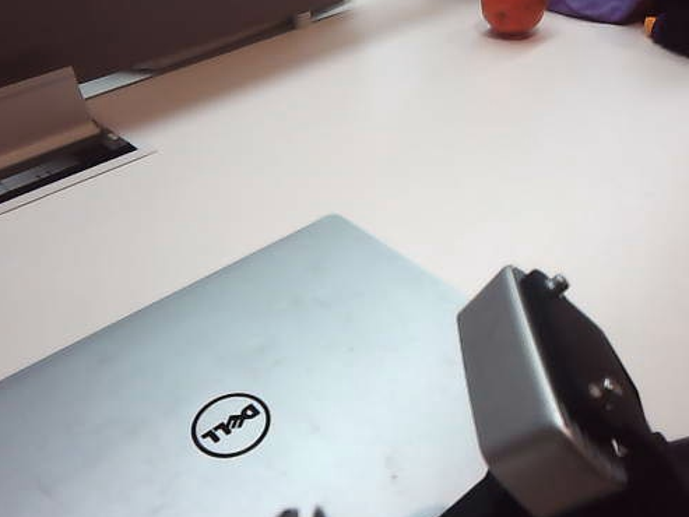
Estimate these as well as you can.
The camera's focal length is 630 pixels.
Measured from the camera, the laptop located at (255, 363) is 36 cm away.
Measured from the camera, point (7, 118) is 60 cm away.
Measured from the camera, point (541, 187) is 52 cm away.
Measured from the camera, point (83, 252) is 48 cm away.
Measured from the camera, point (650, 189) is 51 cm away.
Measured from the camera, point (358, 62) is 75 cm away.
